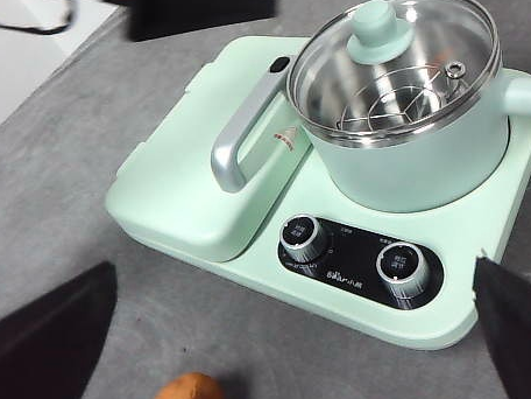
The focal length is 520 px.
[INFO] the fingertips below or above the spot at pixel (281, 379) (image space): above
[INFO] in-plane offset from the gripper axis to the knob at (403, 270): right by 7.3 centimetres, then down by 13.2 centimetres
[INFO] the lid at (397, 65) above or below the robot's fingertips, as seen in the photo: above
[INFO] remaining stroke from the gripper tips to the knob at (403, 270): 19.9 centimetres
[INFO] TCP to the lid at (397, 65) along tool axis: 26.7 centimetres
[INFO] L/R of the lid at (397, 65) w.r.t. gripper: right
